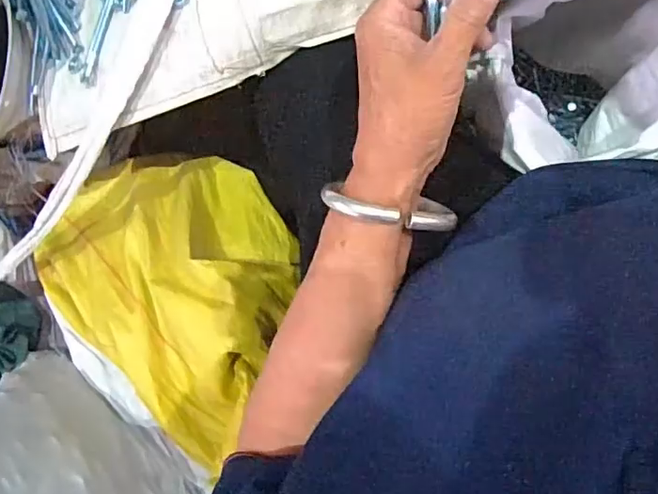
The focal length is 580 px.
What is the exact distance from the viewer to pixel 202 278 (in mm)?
527

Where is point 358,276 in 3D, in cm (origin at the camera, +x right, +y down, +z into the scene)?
(1.7, 1.6, 33.0)

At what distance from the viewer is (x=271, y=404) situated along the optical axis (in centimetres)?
35.5

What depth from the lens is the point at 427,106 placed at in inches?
11.65

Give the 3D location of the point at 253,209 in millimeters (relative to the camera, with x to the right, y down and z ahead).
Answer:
(-82, -39, 619)

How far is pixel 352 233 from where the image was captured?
324 mm

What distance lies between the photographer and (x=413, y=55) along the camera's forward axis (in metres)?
0.292

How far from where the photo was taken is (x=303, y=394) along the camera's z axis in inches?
13.44

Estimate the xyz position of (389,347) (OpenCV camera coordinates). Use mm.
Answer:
(32, 54, 313)

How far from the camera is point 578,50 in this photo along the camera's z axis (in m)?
0.782

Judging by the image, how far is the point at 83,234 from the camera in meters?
0.633

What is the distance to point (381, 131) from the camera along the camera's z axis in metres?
0.304
